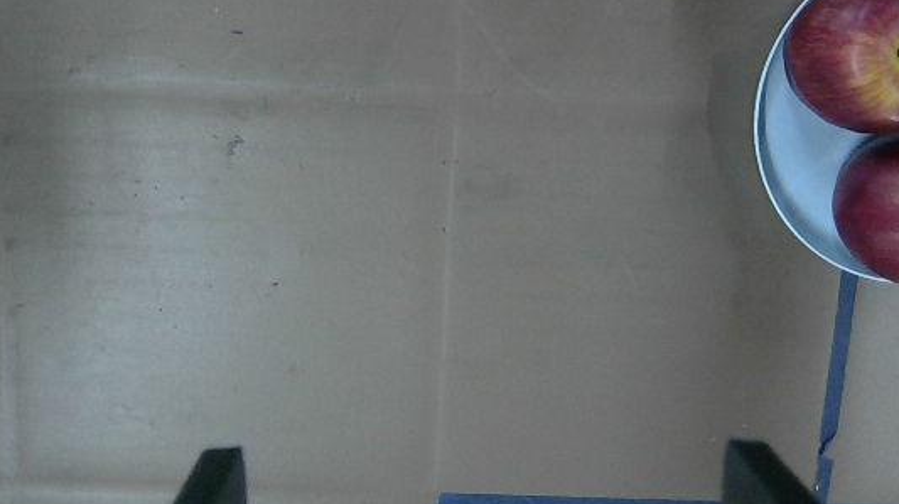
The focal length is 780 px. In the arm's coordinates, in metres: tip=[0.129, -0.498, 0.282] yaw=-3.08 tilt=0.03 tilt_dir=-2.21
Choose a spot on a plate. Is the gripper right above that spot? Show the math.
Plate: pixel (802, 150)
Spot straight below the gripper: (436, 246)
Offset right in the picture ≈ 0.200 m
Offset up in the picture ≈ 0.050 m
Picture right, in the arm's axes = (cos(yaw), sin(yaw)) = (cos(-3.08), sin(-3.08)) = (-0.998, -0.062)
Picture up, in the arm's axes = (-sin(yaw), cos(yaw)) = (0.062, -0.998)
Move = offset right × picture right + offset up × picture up = 0.200 × (-0.998, -0.062) + 0.050 × (0.062, -0.998) = (-0.197, -0.062) m
Target = tip + move = (0.129, -0.498) + (-0.197, -0.062) = (-0.068, -0.560) m
Distance to move = √((-0.197)² + (-0.062)²) = 0.207 m
Lined up (within 0.02 m)? 0.207 ≥ 0.02, so no
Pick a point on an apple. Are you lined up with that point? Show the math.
Apple: pixel (869, 53)
Spot straight below the gripper: (436, 246)
Offset right in the picture ≈ 0.198 m
Offset up in the picture ≈ 0.097 m
Picture right, in the arm's axes = (cos(yaw), sin(yaw)) = (cos(-3.08), sin(-3.08)) = (-0.998, -0.062)
Picture up, in the arm's axes = (-sin(yaw), cos(yaw)) = (0.062, -0.998)
Move = offset right × picture right + offset up × picture up = 0.198 × (-0.998, -0.062) + 0.097 × (0.062, -0.998) = (-0.192, -0.109) m
Target = tip + move = (0.129, -0.498) + (-0.192, -0.109) = (-0.063, -0.607) m
Distance to move = √((-0.192)² + (-0.109)²) = 0.221 m
Lined up (within 0.02 m)? 0.221 ≥ 0.02, so no
